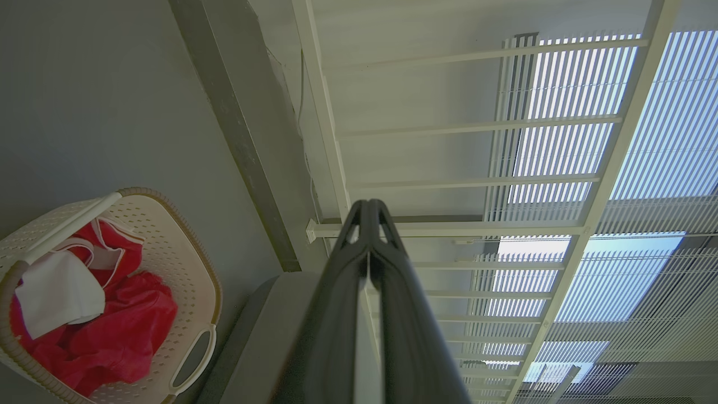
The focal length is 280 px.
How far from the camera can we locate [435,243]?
1.222 m

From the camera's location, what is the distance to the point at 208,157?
0.654 metres

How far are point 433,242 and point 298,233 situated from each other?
603 millimetres

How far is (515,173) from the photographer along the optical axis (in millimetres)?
907

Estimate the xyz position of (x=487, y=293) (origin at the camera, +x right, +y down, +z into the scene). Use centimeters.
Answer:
(57.3, 44.7, 120.8)

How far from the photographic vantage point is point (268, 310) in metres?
0.665

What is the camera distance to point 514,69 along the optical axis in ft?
2.648

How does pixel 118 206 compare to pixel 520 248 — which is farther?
pixel 520 248

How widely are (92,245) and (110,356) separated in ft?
0.494

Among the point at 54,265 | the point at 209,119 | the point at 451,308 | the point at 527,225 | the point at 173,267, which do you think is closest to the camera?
the point at 54,265

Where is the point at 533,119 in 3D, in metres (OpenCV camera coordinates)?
(0.535, -0.222, 0.830)

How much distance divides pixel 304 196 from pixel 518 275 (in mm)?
945

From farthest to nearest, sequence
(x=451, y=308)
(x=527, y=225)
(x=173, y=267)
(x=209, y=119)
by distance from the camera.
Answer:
1. (x=451, y=308)
2. (x=527, y=225)
3. (x=209, y=119)
4. (x=173, y=267)

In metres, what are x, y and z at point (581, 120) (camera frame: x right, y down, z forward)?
(0.637, -0.206, 0.764)

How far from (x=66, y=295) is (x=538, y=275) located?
139.0 centimetres

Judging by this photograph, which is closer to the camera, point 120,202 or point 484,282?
point 120,202

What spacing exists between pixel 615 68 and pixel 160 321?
1213 mm

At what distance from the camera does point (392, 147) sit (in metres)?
1.055

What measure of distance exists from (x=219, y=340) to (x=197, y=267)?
0.293m

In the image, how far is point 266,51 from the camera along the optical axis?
0.820 metres

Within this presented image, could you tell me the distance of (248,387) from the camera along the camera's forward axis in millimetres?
522

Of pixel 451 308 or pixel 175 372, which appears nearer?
pixel 175 372

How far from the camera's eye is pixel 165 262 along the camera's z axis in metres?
0.457
